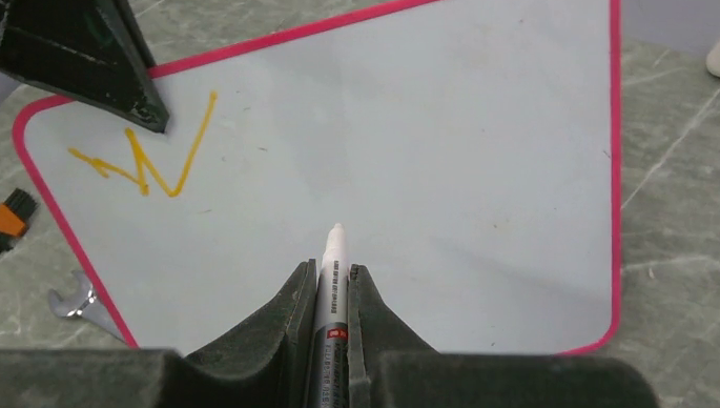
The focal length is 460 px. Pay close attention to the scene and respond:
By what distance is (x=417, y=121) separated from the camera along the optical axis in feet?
0.917

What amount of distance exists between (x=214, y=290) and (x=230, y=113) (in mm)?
120

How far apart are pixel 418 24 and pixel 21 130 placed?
0.757 feet

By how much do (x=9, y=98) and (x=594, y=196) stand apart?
2.277 feet

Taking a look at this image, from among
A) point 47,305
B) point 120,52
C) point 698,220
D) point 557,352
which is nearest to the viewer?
point 120,52

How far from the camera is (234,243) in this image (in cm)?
29.3

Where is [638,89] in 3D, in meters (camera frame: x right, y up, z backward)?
(0.289, 0.118, -0.480)

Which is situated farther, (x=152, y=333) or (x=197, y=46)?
(x=197, y=46)

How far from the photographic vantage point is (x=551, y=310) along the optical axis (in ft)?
1.122

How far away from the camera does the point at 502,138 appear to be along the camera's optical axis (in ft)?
0.948

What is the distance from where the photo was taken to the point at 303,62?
10.20 inches

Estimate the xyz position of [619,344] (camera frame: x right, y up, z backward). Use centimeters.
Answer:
(21.3, -11.5, -37.3)

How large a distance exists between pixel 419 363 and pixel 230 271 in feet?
0.933

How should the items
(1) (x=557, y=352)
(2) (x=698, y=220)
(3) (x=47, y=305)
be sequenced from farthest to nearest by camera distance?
(3) (x=47, y=305) > (2) (x=698, y=220) > (1) (x=557, y=352)

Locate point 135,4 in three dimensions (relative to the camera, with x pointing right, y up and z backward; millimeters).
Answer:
(-319, 282, -644)

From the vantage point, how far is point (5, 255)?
0.483m

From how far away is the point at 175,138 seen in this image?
263 millimetres

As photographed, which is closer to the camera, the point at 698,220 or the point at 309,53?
the point at 309,53

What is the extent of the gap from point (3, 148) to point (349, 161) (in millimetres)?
514

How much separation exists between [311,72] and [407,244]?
0.127m

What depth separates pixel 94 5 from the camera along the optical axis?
0.694 feet

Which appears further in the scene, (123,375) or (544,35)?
(544,35)

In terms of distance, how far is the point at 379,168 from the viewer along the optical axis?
287 millimetres
